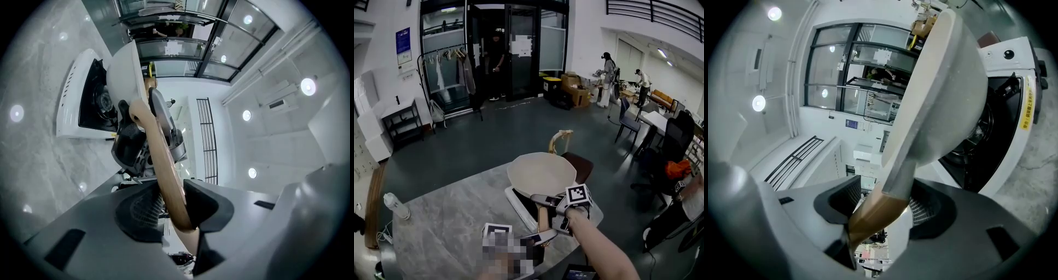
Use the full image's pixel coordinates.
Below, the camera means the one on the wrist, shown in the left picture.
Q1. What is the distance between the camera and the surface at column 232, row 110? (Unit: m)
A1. 4.040 m.

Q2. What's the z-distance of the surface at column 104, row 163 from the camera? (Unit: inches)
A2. 11.3 in.

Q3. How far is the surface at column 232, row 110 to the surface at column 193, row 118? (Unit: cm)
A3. 244.8 cm.

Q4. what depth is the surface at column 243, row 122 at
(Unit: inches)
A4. 140.0 in.

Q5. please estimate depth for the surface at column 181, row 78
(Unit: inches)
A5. 114.3 in.

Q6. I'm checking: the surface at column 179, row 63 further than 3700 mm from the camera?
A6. No.

